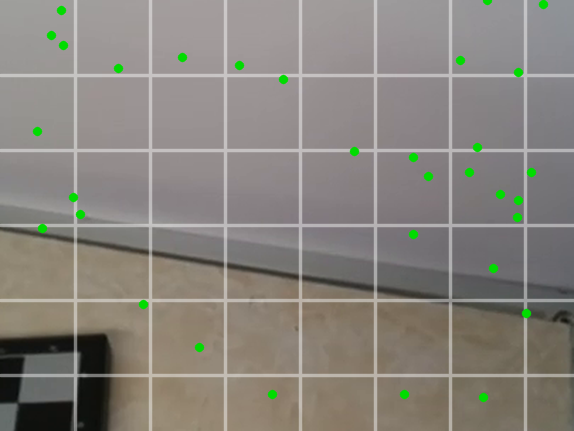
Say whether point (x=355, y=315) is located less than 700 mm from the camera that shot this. yes
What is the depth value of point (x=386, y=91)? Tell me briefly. Roughly 409 mm from the viewpoint.
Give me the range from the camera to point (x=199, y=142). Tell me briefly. Maybe 461 mm.
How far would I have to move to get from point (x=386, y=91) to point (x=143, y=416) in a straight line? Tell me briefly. Estimated: 228 mm.
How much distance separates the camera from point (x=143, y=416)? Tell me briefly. It's about 389 mm away.
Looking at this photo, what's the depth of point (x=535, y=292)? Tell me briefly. The camera is 480 mm from point (x=535, y=292).
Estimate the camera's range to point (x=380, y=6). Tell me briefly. Point (x=380, y=6) sits about 372 mm away.
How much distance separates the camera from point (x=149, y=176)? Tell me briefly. Looks like 491 mm.
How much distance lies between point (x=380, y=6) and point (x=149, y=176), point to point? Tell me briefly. Around 204 mm, point to point.
